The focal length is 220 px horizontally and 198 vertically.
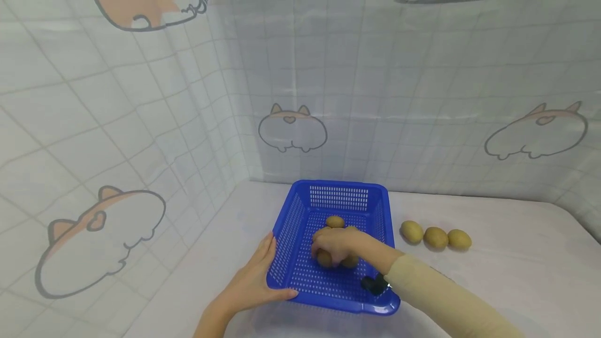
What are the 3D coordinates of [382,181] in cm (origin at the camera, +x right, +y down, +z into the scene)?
(23.2, 4.1, 68.7)

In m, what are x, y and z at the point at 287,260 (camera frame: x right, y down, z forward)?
(-0.052, 0.241, 0.522)

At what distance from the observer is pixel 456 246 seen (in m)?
0.52

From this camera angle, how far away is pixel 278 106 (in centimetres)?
59.1

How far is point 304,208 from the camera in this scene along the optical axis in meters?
0.66

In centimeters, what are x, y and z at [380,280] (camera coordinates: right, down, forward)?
(12.3, 21.3, 37.7)

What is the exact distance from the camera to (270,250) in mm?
449

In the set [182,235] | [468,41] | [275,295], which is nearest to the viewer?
[275,295]

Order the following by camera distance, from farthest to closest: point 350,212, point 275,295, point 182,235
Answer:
point 350,212 > point 182,235 > point 275,295

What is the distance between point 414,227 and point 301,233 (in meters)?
0.30

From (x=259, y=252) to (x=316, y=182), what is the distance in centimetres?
27.2

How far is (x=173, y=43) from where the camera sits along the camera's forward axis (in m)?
0.43

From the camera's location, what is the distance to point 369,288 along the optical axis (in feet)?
1.27

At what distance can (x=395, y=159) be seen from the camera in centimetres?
62.8

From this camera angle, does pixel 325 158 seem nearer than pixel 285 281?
No

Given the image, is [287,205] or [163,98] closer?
[163,98]

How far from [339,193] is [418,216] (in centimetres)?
23.2

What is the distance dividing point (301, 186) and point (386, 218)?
252 millimetres

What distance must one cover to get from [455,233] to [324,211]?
33.9cm

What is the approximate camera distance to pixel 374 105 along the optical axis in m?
0.54

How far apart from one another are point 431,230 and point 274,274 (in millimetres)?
395

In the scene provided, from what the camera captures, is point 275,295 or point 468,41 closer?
point 275,295

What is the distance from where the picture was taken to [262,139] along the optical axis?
679 mm
